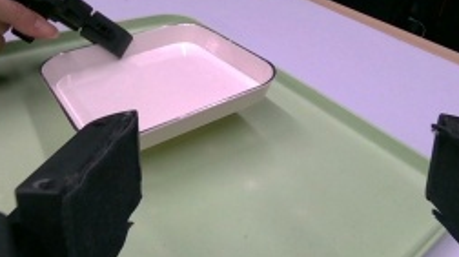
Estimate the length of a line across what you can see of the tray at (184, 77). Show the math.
True size ≈ 16.1 cm
Opposite edges: (65, 110), (258, 58)
Apparent size = √((258 − 65)² + (110 − 58)²) = 200 px
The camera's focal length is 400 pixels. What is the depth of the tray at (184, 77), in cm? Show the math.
Distance = focal length × true size ÷ apparent size = 400 × 16.1 ÷ 200 = 32.2 cm
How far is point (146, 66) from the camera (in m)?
0.359
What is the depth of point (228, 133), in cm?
31.3
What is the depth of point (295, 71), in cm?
42.2
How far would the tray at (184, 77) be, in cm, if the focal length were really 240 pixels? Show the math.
Distance = focal length × true size ÷ apparent size = 240 × 16.1 ÷ 200 = 19.3 cm
